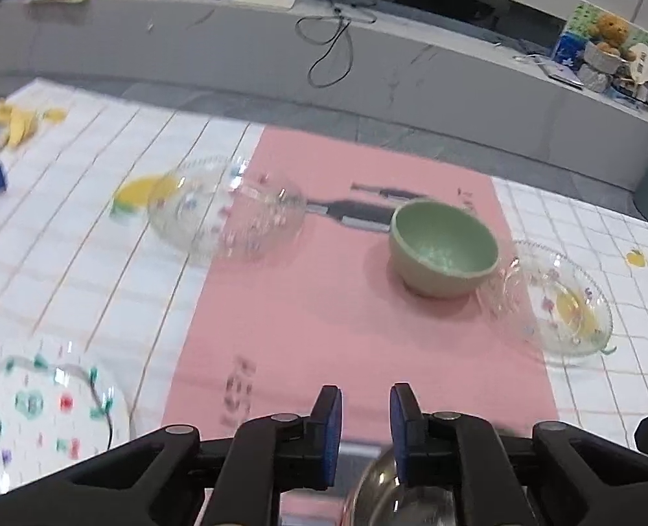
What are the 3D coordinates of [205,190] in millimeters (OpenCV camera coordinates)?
(-116, -70, 457)

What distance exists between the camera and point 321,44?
1369 mm

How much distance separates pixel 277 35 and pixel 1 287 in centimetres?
125.0

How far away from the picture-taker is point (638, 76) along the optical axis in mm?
1413

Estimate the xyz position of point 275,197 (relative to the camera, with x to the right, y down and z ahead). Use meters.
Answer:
(-0.047, -0.063, 0.466)

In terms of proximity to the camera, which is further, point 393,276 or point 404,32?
point 404,32

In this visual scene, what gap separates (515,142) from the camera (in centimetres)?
153.4

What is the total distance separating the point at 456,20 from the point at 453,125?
0.419 m

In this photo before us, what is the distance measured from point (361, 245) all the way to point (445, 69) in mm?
1171

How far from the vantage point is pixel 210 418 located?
0.976 feet

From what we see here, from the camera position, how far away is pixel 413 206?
0.417m

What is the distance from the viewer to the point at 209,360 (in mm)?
329

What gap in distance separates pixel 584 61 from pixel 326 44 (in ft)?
3.105

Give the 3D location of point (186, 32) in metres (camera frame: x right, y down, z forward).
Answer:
(-0.446, -0.729, 1.368)

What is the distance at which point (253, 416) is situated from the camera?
304 millimetres

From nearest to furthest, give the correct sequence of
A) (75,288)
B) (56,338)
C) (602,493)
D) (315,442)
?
1. (602,493)
2. (315,442)
3. (56,338)
4. (75,288)

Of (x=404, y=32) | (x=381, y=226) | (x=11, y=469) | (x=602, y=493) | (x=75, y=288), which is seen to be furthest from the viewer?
(x=404, y=32)

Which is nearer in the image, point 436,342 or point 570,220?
point 436,342

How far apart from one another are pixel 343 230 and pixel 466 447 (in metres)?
0.374

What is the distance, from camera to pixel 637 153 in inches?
58.16

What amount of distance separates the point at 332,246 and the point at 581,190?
4.553ft

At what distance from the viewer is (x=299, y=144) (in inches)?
22.11
